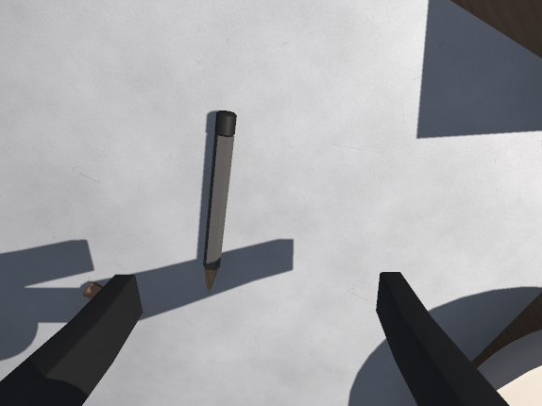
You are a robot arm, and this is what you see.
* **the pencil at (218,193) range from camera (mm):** 176
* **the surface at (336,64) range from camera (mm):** 157
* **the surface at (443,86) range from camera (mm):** 158
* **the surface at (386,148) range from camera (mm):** 170
